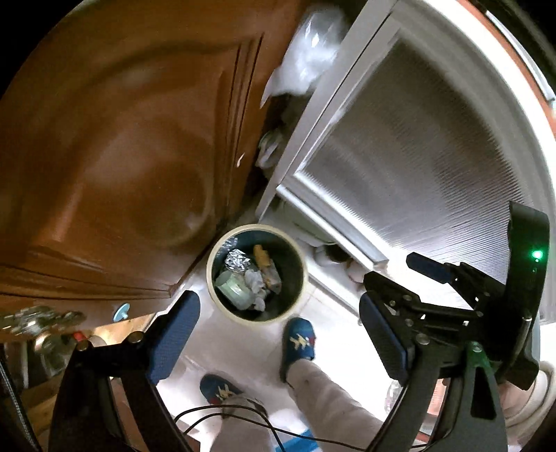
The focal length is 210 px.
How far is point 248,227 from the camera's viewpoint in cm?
49.7

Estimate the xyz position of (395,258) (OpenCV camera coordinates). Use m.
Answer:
(0.207, 0.041, 0.331)

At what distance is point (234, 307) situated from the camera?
541 mm

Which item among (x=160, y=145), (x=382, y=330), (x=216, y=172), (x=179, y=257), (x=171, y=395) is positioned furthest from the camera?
(x=171, y=395)

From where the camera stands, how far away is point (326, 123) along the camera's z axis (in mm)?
222

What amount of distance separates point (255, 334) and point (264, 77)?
26.88 inches

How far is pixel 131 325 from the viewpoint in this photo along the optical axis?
479mm

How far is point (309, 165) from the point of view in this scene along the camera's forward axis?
309 mm

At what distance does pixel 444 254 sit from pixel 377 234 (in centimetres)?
12.2

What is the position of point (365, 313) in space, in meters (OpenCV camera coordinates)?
(0.046, 0.041, 0.099)

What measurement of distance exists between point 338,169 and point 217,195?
0.200m

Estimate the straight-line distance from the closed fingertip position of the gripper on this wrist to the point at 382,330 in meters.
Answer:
0.071

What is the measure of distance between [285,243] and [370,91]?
1.330 ft

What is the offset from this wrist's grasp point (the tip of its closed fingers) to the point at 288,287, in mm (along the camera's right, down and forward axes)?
(35, 108, 442)

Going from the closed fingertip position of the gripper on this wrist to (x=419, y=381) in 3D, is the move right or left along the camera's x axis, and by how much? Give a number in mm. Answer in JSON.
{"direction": "right", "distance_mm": 46}

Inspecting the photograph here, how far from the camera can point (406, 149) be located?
0.190 meters

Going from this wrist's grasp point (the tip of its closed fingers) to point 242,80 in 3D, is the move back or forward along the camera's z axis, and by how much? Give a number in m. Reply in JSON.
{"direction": "forward", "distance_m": 0.026}

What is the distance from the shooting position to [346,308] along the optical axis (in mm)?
751

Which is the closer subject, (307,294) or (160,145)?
(160,145)

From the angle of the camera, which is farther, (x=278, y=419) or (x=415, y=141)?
(x=278, y=419)

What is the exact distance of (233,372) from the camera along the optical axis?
59.2 cm

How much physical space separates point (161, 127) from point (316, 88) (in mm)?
159

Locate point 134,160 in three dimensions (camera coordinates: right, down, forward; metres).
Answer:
(-0.101, -0.053, 0.122)

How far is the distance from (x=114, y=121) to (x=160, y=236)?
19.7cm

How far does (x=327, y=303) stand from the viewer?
74.1cm

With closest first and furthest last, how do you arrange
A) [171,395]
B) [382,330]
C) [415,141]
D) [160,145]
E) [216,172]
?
[382,330] → [160,145] → [415,141] → [216,172] → [171,395]

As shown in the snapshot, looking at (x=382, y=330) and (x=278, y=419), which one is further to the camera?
(x=278, y=419)
